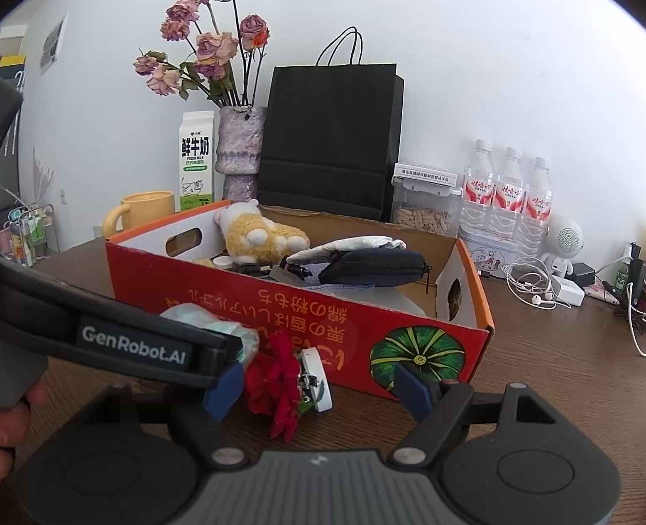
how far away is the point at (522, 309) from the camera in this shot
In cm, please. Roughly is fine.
around 35 centimeters
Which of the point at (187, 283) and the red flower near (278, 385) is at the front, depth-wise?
the red flower near (278, 385)
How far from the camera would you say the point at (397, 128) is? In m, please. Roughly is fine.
around 0.52 meters
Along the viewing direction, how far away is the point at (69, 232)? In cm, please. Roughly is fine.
around 121 centimeters
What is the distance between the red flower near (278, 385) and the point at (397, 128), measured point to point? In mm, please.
around 509 millimeters
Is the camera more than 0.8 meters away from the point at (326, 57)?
no
